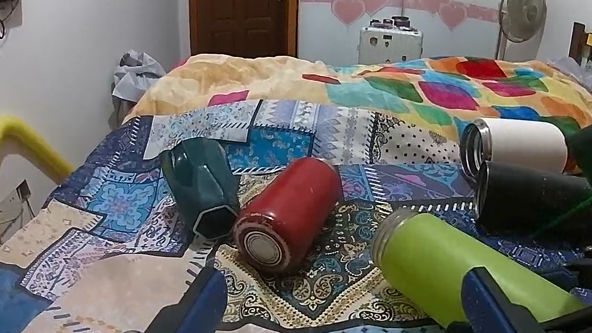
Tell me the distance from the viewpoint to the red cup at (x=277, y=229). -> 23.3 centimetres from the camera.
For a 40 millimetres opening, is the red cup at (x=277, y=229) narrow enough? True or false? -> false
